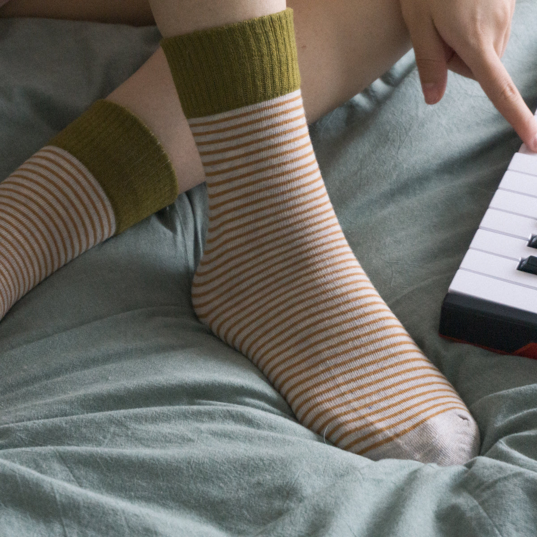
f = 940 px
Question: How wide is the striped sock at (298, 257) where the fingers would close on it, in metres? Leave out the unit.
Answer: 0.104

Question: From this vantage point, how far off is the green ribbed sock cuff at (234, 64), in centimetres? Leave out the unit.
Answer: 57.6

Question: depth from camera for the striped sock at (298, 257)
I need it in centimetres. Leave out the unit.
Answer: 61.9

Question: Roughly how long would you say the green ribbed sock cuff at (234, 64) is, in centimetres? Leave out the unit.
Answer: 7.8

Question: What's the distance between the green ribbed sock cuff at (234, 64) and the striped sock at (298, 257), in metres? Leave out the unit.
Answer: 0.132

